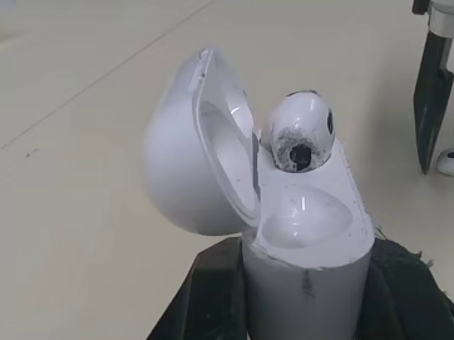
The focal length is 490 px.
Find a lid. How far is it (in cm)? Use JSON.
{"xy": [200, 148], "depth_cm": 6.8}
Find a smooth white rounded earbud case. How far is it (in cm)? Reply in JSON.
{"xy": [216, 182], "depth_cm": 6.9}
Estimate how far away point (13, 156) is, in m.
0.305
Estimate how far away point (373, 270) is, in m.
0.077
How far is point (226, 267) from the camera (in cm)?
7.7
